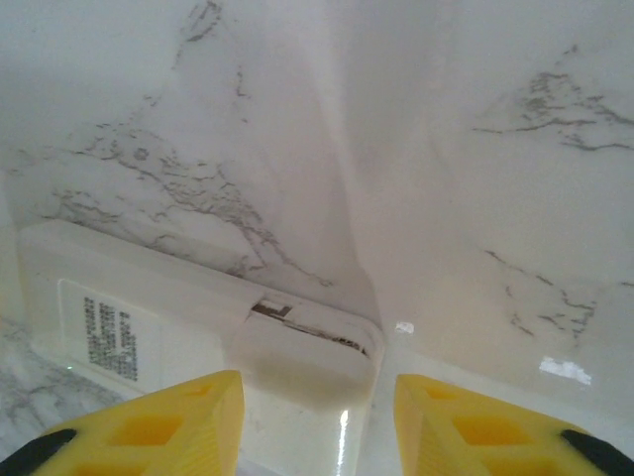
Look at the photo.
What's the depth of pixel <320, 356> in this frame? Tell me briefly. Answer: Seen from the camera, pixel <320, 356> lies at a depth of 9.9 centimeters.
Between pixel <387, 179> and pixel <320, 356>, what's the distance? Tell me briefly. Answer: From pixel <387, 179> to pixel <320, 356> it is 4.8 centimeters.
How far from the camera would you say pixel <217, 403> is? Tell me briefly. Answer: Relative to the camera, pixel <217, 403> sits at a depth of 7.3 centimeters.
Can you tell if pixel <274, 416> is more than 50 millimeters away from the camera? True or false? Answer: True
